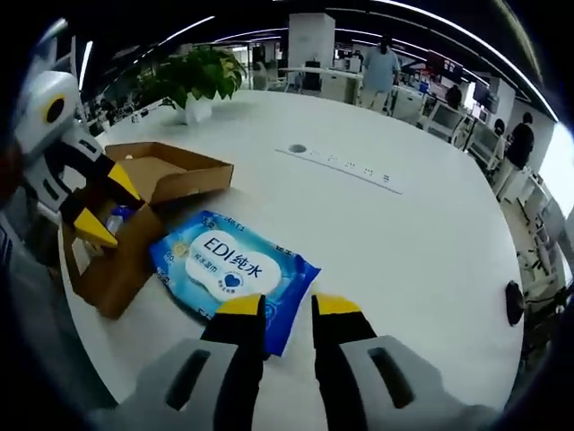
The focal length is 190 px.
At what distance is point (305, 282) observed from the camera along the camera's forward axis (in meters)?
0.172

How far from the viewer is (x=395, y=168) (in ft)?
1.285

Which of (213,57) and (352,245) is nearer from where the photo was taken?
(352,245)

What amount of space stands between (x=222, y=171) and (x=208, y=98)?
44.5cm

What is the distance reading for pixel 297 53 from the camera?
12.523 feet

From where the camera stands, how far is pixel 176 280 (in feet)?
0.547

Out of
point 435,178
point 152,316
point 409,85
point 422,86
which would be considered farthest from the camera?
point 409,85

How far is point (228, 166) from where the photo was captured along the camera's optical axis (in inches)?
11.22

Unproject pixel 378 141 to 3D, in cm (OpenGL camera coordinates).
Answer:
(27.2, 21.2, -49.1)

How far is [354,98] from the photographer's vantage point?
108.84 inches

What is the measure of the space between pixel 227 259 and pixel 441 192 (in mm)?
471

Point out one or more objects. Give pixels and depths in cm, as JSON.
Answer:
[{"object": "open brown cardboard shoe box", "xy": [134, 224], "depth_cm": 16.5}, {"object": "potted plant", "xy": [192, 77], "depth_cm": 43.2}]

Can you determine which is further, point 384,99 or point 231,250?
point 384,99

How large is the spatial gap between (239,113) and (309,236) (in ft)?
1.923

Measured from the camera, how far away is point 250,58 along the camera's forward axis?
13.815 ft

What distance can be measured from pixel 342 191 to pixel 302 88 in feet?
15.093

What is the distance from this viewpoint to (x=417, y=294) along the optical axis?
193mm

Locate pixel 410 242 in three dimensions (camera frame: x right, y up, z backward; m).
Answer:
(0.193, -0.048, -0.251)
